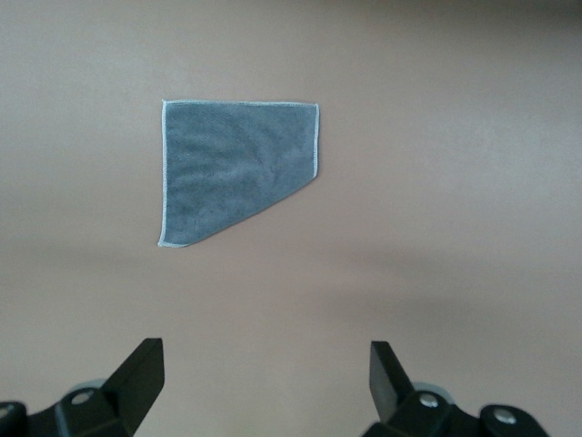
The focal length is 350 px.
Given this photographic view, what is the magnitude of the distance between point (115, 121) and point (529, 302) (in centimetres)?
73.7

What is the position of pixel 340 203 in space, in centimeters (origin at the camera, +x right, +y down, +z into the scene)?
(7.5, -2.6, 56.2)

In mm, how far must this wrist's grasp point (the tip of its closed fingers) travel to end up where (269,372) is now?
494

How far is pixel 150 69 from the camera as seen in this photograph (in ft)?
1.737

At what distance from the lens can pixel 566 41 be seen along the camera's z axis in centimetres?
52.2

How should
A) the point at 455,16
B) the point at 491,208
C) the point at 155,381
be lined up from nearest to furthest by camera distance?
the point at 155,381 → the point at 455,16 → the point at 491,208

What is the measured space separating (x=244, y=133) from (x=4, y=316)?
1.690ft

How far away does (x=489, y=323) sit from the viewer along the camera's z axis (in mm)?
594

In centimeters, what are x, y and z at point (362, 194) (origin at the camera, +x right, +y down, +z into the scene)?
(11.0, -4.1, 55.9)

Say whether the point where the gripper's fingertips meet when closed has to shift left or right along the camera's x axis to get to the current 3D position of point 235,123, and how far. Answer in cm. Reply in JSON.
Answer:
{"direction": "left", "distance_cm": 7.7}

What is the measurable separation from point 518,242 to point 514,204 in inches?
2.54

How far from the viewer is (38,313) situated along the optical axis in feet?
1.948

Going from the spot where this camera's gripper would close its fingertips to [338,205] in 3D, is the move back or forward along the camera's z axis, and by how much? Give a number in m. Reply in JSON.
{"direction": "forward", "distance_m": 0.399}

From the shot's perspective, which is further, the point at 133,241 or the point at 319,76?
the point at 133,241

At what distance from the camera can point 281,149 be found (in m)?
0.547

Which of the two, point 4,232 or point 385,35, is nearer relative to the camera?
point 385,35

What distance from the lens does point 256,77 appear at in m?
0.531

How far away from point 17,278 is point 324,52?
618 mm

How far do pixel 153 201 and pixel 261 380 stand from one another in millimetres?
356

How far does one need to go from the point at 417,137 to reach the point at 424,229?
0.485 feet

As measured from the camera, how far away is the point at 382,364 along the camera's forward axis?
0.416 ft

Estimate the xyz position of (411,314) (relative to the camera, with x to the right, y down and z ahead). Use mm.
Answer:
(200, 160, 592)

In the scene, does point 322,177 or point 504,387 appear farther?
point 504,387

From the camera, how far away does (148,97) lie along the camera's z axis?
1.758 ft

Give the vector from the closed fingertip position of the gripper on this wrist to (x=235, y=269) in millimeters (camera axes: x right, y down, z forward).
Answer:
(-84, 21, 417)

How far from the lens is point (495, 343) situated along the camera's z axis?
60.0cm

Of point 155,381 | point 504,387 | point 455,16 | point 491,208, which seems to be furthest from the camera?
point 504,387
